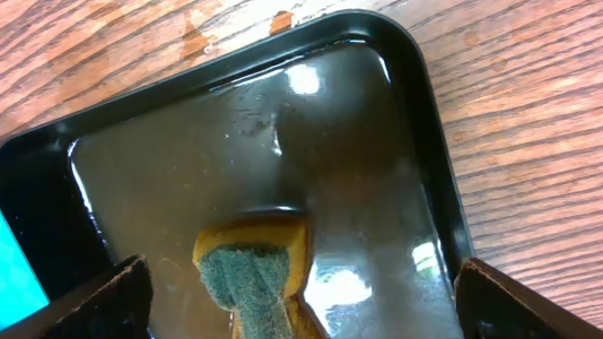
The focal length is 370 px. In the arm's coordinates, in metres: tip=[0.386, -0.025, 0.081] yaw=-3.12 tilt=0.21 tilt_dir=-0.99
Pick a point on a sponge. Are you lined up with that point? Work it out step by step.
Sponge: at (255, 261)
Going straight down, the gripper lands at: (323, 169)
Error right in the picture ≈ -0.027 m
Error up in the picture ≈ -0.032 m
Picture right, in the arm's axes = (cos(yaw), sin(yaw)) = (cos(-3.12), sin(-3.12)) = (-1.000, -0.022)
Picture up, in the arm's axes = (-sin(yaw), cos(yaw)) = (0.022, -1.000)
Move = error right × picture right + error up × picture up = -0.027 × (-1.000, -0.022) + (-0.032) × (0.022, -1.000) = (0.026, 0.033) m
Target = tip + move = (0.386, -0.025) + (0.026, 0.033) = (0.412, 0.008) m
Distance to move = √(0.026² + 0.033²) = 0.042 m
Lined up (within 0.02 m)? 0.042 ≥ 0.02, so no
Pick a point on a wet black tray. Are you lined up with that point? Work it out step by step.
Wet black tray: at (396, 53)
Going straight down, the gripper lands at: (323, 169)
Error right in the picture ≈ 0.031 m
Error up in the picture ≈ 0.055 m
Picture right, in the arm's axes = (cos(yaw), sin(yaw)) = (cos(-3.12), sin(-3.12)) = (-1.000, -0.022)
Picture up, in the arm's axes = (-sin(yaw), cos(yaw)) = (0.022, -1.000)
Move = error right × picture right + error up × picture up = 0.031 × (-1.000, -0.022) + 0.055 × (0.022, -1.000) = (-0.030, -0.056) m
Target = tip + move = (0.386, -0.025) + (-0.030, -0.056) = (0.356, -0.081) m
Distance to move = √((-0.030)² + (-0.056)²) = 0.064 m
Lined up (within 0.02 m)? 0.064 ≥ 0.02, so no
